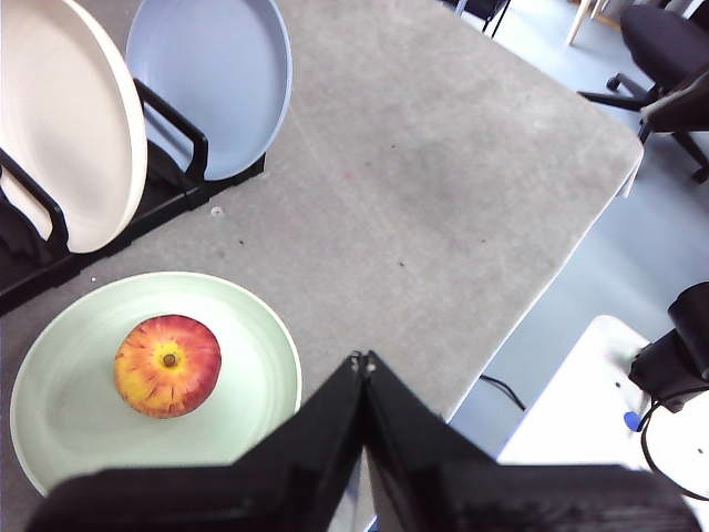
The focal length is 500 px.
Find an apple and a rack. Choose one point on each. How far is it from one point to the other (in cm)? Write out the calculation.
Apple: at (168, 359), depth ≈ 33.9 cm
Rack: at (36, 265), depth ≈ 40.8 cm
Gap in the image plane ≈ 14.8 cm
Depth gap = 40.8 - 33.9 = 6.9 cm
Straight-line distance = √(gap in the image plane² + depth gap²) = √(14.8² + 6.9²) = 16.3 cm
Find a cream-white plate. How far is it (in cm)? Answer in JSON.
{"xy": [72, 130], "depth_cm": 40.5}
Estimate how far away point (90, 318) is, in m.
0.40
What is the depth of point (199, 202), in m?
0.50
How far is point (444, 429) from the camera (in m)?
0.09
